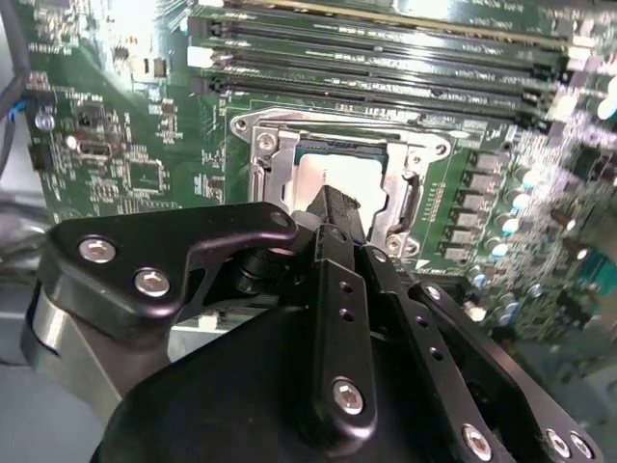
Operator: What is the direct line distance between the cpu located at <323, 177> and the point at <479, 232>? Tell me briefly.
Robot: Estimated: 9.4 cm.
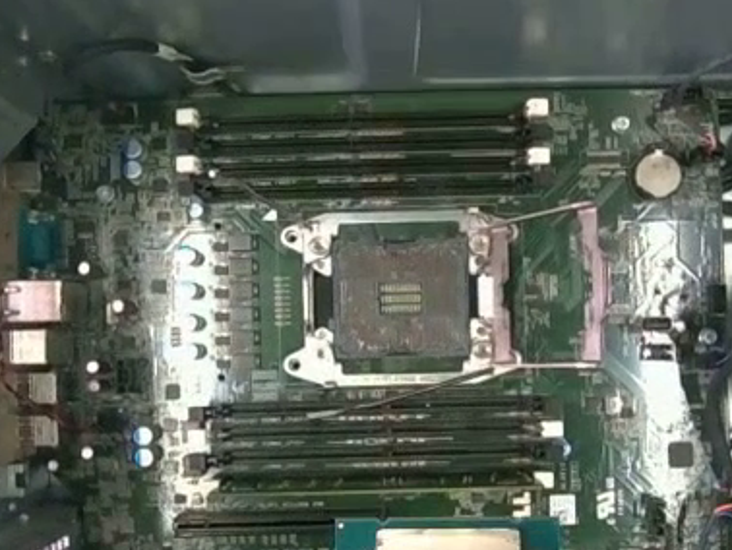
Operator: What is the direct line distance between the dark metal-rimmed socket located at <396, 295> and the point at <488, 146>? Tell me briefly.
Robot: Estimated: 7.7 cm.
